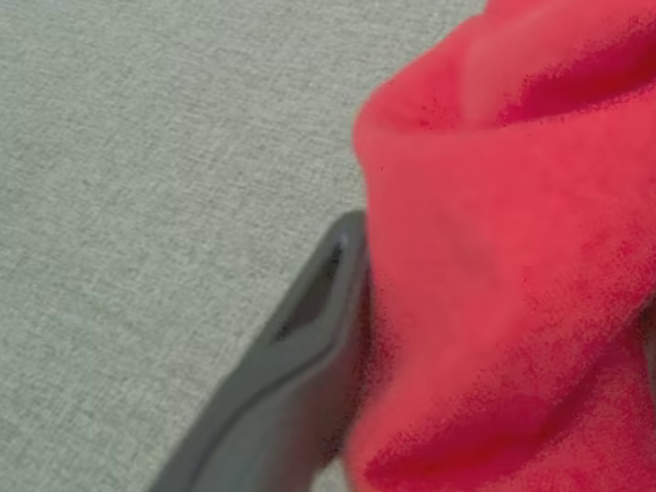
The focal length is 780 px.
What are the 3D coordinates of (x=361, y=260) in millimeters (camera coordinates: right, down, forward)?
(4, 2, 99)

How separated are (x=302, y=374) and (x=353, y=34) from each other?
0.195m

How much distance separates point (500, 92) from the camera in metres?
0.086

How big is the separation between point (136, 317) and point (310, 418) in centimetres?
15.0

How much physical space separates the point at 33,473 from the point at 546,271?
0.565 feet

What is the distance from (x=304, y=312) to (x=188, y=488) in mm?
25

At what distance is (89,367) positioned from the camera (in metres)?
0.223

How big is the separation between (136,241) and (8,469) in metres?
0.066

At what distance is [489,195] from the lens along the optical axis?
8.2 centimetres

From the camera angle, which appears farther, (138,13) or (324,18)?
(138,13)

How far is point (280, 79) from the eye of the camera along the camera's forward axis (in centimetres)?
26.0

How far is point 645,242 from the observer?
2.97 inches

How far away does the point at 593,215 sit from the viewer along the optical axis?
0.250 feet

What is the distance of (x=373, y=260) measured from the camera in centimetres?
9.7

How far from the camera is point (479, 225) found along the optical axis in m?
0.082

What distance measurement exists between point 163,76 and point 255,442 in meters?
0.227

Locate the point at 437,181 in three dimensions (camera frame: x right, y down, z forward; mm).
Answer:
(12, -7, 87)

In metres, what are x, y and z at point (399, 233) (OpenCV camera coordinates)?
(0.008, -0.002, 0.092)

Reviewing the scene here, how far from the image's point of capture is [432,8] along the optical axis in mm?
252

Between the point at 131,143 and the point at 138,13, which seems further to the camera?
the point at 138,13
